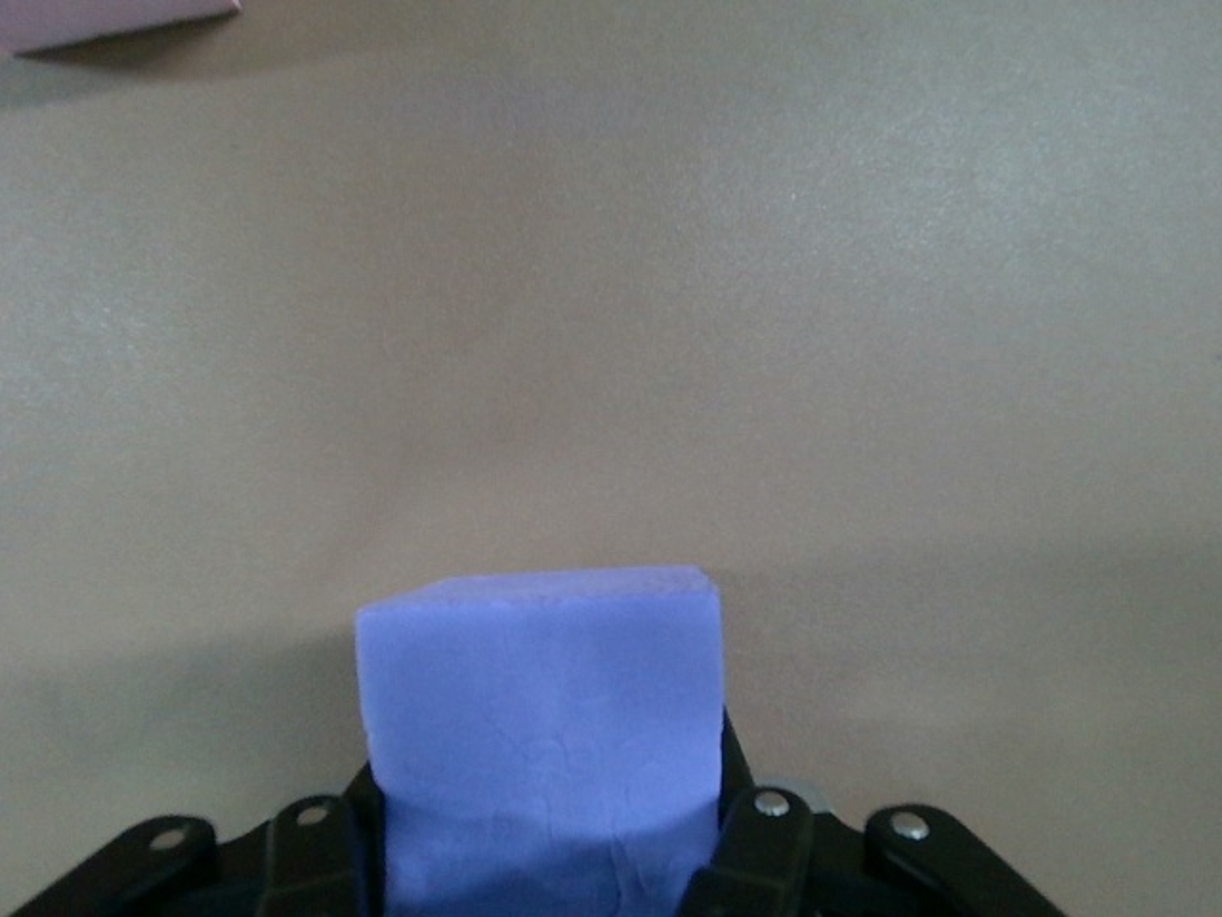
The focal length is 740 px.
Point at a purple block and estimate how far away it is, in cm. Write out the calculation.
Location: (541, 707)
Endpoints: (369, 742), (718, 742)
Apparent span = 718 - 369 = 349 px
Real span ~ 5.6 cm
Depth = focal length * real span / apparent span = 740 * 5.6 / 349 = 11.9 cm
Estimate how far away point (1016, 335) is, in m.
0.185
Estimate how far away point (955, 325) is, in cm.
18.5
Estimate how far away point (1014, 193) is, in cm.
18.3
